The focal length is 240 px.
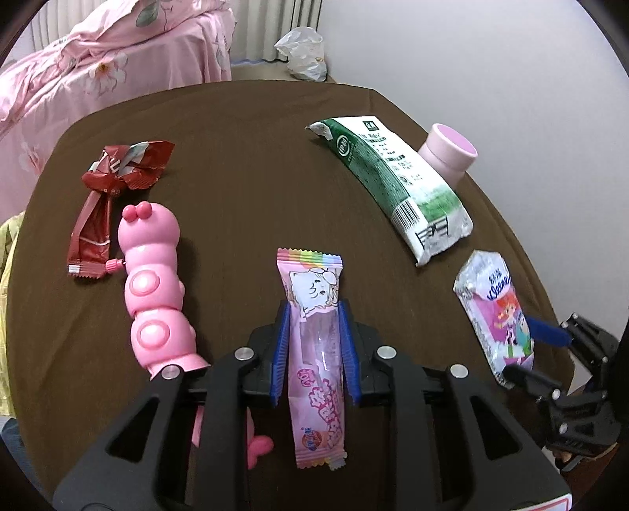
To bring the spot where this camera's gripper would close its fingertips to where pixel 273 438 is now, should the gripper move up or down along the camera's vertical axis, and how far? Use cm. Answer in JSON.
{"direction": "down", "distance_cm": 5.6}

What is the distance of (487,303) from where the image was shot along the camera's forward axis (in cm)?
13.9

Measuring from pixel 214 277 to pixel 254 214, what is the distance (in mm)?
52

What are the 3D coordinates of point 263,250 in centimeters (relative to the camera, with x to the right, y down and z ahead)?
(-2.9, 0.0, 14.5)

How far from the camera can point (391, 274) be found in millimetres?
153

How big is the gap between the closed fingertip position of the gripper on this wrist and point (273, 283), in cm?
2.7

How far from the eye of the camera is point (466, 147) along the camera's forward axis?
0.17m

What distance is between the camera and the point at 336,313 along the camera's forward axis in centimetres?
11.4

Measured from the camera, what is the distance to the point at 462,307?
0.15 meters

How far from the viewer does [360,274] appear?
0.15 m

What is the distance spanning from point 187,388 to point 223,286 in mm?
70

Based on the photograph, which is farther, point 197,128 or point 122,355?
point 197,128

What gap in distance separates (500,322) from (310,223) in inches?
6.28

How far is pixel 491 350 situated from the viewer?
0.420ft

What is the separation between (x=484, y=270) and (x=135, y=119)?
382 millimetres

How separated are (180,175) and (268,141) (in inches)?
3.44

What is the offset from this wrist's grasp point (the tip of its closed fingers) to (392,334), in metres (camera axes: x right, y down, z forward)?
(0.048, 0.014, 0.000)

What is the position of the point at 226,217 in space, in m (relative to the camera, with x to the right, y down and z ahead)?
(-0.056, -0.022, 0.152)

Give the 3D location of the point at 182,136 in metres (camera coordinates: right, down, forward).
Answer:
(-0.125, -0.110, 0.190)

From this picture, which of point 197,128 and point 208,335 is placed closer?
point 208,335

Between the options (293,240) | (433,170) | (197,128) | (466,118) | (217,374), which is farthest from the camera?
(466,118)

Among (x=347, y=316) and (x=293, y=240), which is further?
(x=293, y=240)

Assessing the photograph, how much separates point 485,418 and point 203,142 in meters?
0.26

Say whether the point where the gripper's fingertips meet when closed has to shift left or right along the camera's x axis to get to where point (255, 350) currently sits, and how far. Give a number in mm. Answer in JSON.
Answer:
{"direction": "left", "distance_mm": 20}

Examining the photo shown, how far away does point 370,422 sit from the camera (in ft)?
0.33

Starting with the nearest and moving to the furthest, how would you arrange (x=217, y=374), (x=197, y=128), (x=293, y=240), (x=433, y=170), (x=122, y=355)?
(x=217, y=374) → (x=122, y=355) → (x=293, y=240) → (x=433, y=170) → (x=197, y=128)

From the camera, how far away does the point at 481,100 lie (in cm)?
47.1
